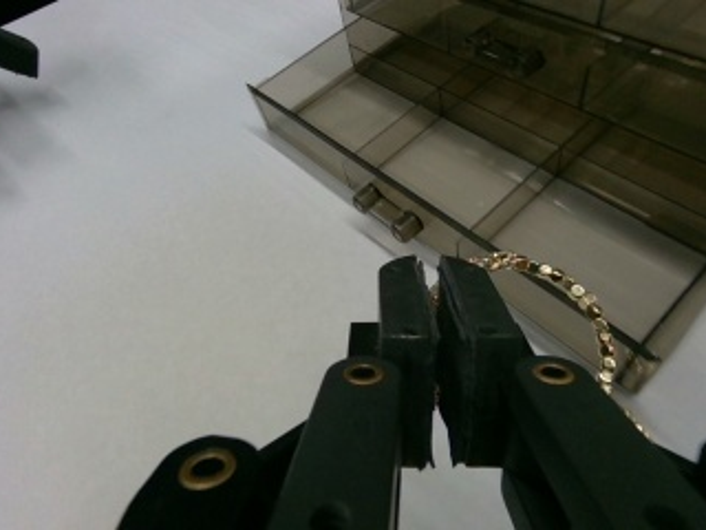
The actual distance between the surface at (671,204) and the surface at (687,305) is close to 0.05 meters.
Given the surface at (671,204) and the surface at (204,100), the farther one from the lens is the surface at (204,100).
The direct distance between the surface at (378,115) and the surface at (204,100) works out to 0.12 meters.
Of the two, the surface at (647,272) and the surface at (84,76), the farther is the surface at (84,76).
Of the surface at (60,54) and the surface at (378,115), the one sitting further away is the surface at (60,54).
